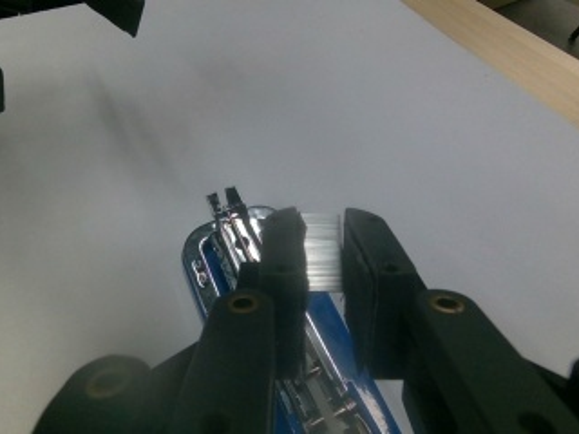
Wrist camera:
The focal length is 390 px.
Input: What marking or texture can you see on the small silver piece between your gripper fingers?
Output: Fine parallel lines
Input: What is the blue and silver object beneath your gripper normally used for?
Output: Fastening sheets of paper together
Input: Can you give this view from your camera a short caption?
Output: Gripper loading staples into an open blue stapler
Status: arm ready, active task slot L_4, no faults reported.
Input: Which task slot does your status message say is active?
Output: The active task slot is L_4.
Input: Depth estimate for the staple strip seen at (319, 254), please.
Output: The staple strip seen at (319, 254) sits about 9.7 centimetres away.
